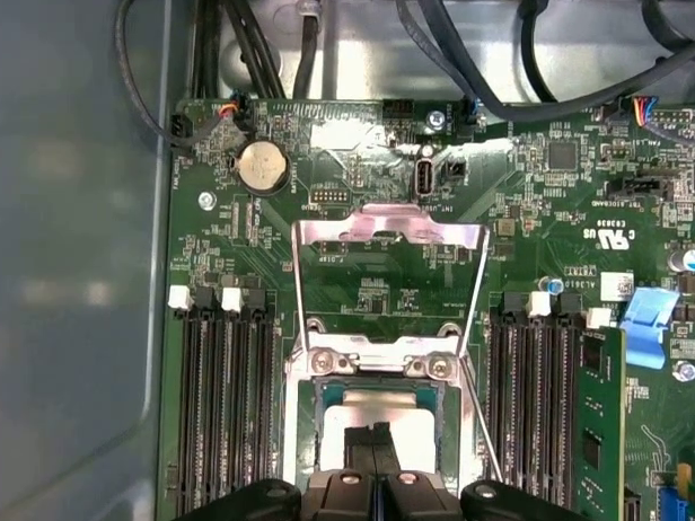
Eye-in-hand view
what's the real distance the point at <694, 287> to the point at <200, 299>
(Unit: cm) No need to be exact. ~19 cm.
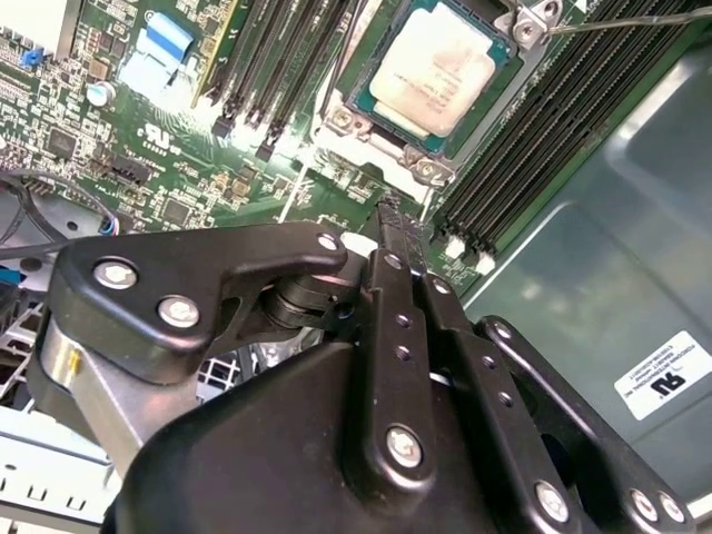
what's the real distance the point at <39, 317> to the point at <708, 196>
(Unit: cm) No need to be exact. ~31 cm.
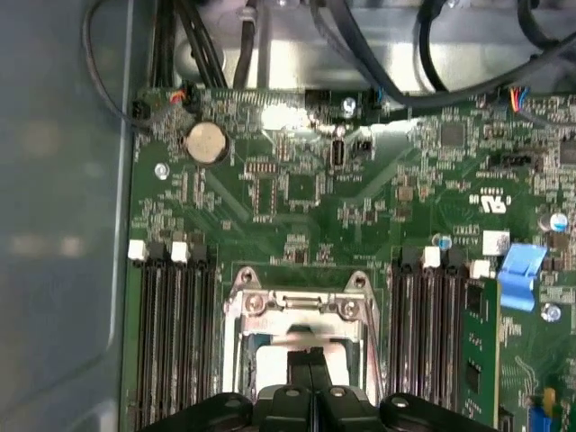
what's the real distance the cpu cover at <301, 304> to the green motherboard at <297, 194>
(Unit: cm) No need to be exact. ~5 cm.
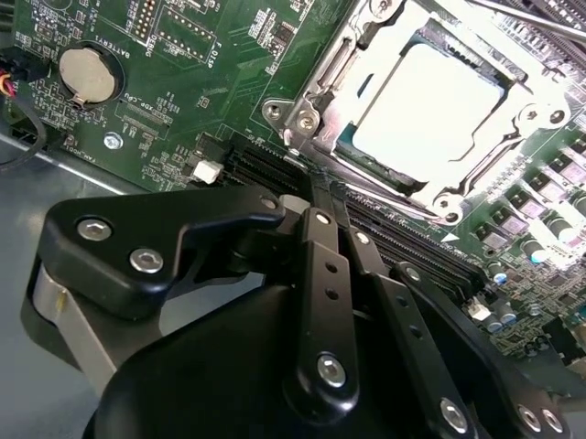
what's the real distance the green motherboard at <211, 82> to the cpu cover at <322, 81>
(Unit: cm) No need to be exact. ~4 cm.
